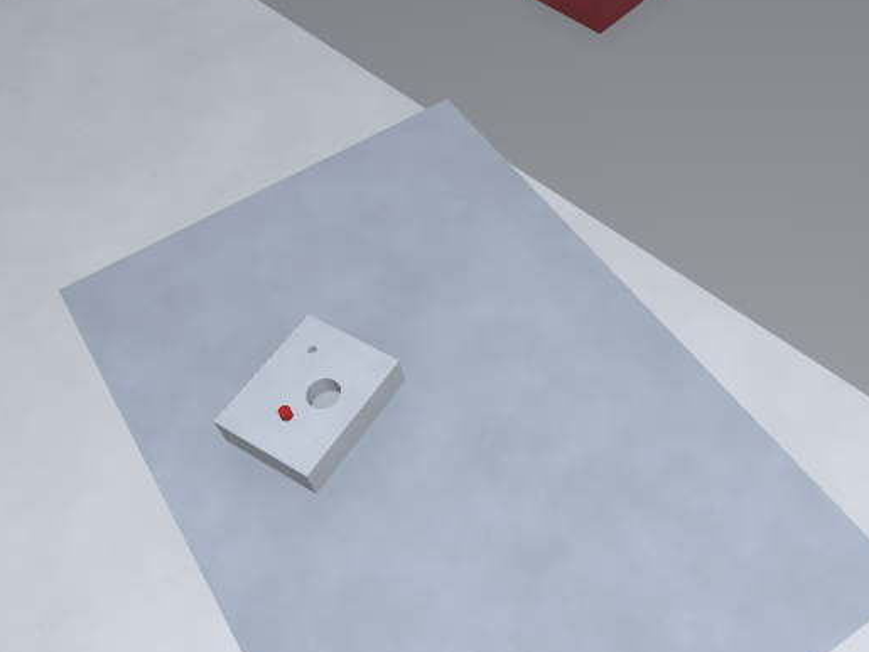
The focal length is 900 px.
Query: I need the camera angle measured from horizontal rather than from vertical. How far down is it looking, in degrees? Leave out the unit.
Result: 54
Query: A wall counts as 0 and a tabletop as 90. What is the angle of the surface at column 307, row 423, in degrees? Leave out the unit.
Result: 90
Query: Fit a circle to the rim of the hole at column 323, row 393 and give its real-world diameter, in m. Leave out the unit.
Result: 0.021
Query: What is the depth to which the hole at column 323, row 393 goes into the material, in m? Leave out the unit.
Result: 0.015
